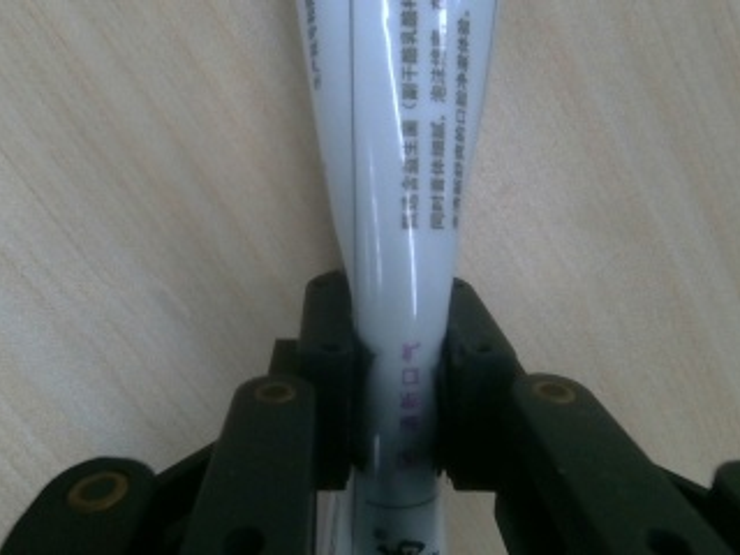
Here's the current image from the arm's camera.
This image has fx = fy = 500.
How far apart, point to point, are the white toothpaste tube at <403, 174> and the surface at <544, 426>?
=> 3.8 cm
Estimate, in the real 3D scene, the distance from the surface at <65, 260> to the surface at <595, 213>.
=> 11.6 cm
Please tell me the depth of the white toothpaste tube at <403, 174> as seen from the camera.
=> 7.1 cm
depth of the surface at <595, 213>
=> 11.5 cm
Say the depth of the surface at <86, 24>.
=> 9.3 cm
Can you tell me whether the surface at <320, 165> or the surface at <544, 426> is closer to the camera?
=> the surface at <544, 426>
